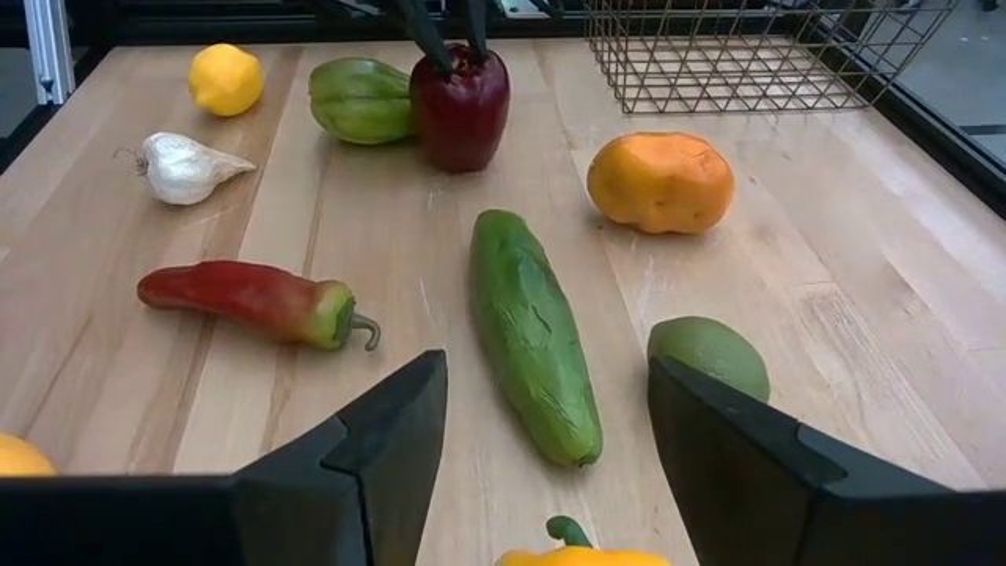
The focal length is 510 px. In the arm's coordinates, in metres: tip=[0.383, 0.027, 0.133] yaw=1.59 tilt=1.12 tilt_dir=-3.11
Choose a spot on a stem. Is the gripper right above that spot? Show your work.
Stem: pixel (563, 529)
Spot straight below the gripper: (542, 538)
Offset right in the picture ≈ 0.007 m
Offset up in the picture ≈ 0.002 m
Picture right, in the arm's axes = (cos(yaw), sin(yaw)) = (cos(1.59), sin(1.59)) = (-0.019, 1.000)
Picture up, in the arm's axes = (-sin(yaw), cos(yaw)) = (-1.000, -0.019)
Move = offset right × picture right + offset up × picture up = 0.007 × (-0.019, 1.000) + 0.002 × (-1.000, -0.019) = (-0.002, 0.007) m
Goal = tip + move = (0.383, 0.027) + (-0.002, 0.007) = (0.381, 0.034) m
Distance to move = √((-0.002)² + 0.007²) = 0.007 m
Lined up (within 0.02 m)? 0.007 < 0.02, so yes
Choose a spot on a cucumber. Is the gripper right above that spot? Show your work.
Cucumber: pixel (525, 324)
Spot straight below the gripper: (542, 538)
Offset right in the picture ≈ -0.004 m
Offset up in the picture ≈ 0.094 m
Picture right, in the arm's axes = (cos(yaw), sin(yaw)) = (cos(1.59), sin(1.59)) = (-0.019, 1.000)
Picture up, in the arm's axes = (-sin(yaw), cos(yaw)) = (-1.000, -0.019)
Move = offset right × picture right + offset up × picture up = -0.004 × (-0.019, 1.000) + 0.094 × (-1.000, -0.019) = (-0.094, -0.006) m
Goal = tip + move = (0.383, 0.027) + (-0.094, -0.006) = (0.289, 0.021) m
Distance to move = √((-0.094)² + (-0.006)²) = 0.094 m
Lined up (within 0.02 m)? 0.094 ≥ 0.02, so no
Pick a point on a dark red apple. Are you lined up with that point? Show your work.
Dark red apple: pixel (459, 99)
Spot straight below the gripper: (542, 538)
Offset right in the picture ≈ -0.043 m
Offset up in the picture ≈ 0.251 m
Picture right, in the arm's axes = (cos(yaw), sin(yaw)) = (cos(1.59), sin(1.59)) = (-0.019, 1.000)
Picture up, in the arm's axes = (-sin(yaw), cos(yaw)) = (-1.000, -0.019)
Move = offset right × picture right + offset up × picture up = -0.043 × (-0.019, 1.000) + 0.251 × (-1.000, -0.019) = (-0.250, -0.048) m
Goal = tip + move = (0.383, 0.027) + (-0.250, -0.048) = (0.133, -0.021) m
Distance to move = √((-0.250)² + (-0.048)²) = 0.255 m
Lined up (within 0.02 m)? 0.255 ≥ 0.02, so no
